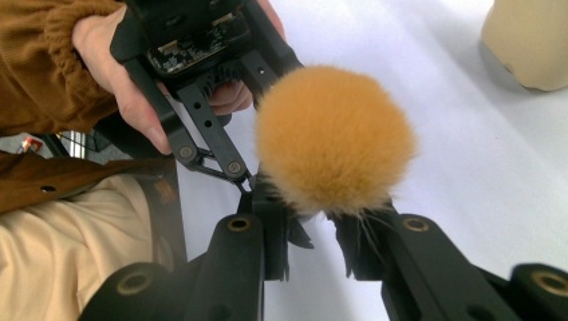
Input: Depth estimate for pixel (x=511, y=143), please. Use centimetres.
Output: roughly 21.7 cm
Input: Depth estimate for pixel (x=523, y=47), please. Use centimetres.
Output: roughly 20.7 cm
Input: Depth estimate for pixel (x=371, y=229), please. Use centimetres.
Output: roughly 7.6 cm
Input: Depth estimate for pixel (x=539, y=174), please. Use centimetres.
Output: roughly 20.4 cm
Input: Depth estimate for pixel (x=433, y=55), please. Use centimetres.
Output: roughly 26.3 cm
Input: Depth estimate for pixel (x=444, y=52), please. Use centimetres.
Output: roughly 26.2 cm
